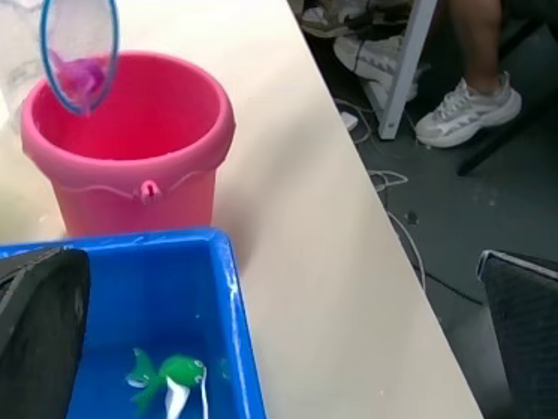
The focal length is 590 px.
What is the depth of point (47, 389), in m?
0.076
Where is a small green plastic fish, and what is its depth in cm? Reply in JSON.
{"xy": [183, 368], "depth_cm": 28.8}
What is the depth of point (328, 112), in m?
0.479
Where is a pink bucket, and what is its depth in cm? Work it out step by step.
Location: (129, 166)
Opposite edges: (24, 151), (233, 133)
Size in the image = √((233 − 24)² + (151 − 133)²) = 210 px
Actual size ≈ 10.1 cm
Distance from the camera = focal length × actual size / size in the image = 590 × 10.1 / 210 = 28.4 cm
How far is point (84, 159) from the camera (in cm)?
26.6
